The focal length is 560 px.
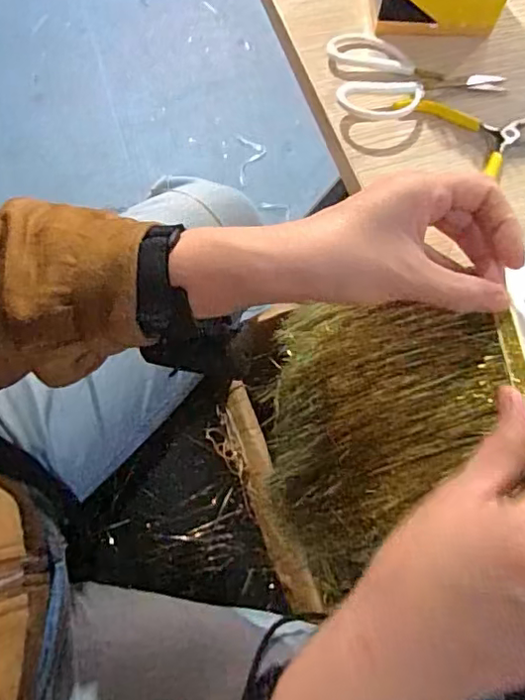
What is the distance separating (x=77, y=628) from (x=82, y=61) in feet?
4.69

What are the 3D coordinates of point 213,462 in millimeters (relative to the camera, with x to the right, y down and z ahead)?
(-50, 105, 601)

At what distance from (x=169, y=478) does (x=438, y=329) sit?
346 millimetres

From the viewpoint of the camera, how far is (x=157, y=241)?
1.019ft

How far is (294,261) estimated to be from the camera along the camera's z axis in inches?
11.51

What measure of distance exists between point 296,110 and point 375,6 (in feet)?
3.38

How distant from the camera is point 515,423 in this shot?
270 millimetres

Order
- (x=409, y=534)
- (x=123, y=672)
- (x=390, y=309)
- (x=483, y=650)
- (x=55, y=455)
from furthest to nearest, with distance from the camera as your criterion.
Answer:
(x=55, y=455), (x=123, y=672), (x=390, y=309), (x=409, y=534), (x=483, y=650)

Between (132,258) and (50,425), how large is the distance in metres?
0.25

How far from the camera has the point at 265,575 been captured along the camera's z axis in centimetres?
58.5

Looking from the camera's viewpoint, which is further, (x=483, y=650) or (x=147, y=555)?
(x=147, y=555)

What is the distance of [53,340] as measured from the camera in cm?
32.7

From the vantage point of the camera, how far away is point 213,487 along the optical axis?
591 millimetres

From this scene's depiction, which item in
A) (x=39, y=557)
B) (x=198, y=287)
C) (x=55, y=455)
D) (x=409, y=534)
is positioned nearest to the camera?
(x=409, y=534)

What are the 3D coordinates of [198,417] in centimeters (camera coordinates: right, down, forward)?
(-6.7, 6.3, 61.3)

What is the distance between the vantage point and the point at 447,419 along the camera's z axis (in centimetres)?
32.2

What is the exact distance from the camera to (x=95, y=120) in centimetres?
139.1

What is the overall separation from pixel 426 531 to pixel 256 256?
0.492ft

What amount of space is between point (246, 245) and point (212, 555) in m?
0.36

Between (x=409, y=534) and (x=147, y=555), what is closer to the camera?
(x=409, y=534)

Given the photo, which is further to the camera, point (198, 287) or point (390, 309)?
point (390, 309)

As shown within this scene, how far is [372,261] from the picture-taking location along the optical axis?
0.29 meters

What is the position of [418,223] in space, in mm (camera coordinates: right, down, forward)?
(82, -69, 290)
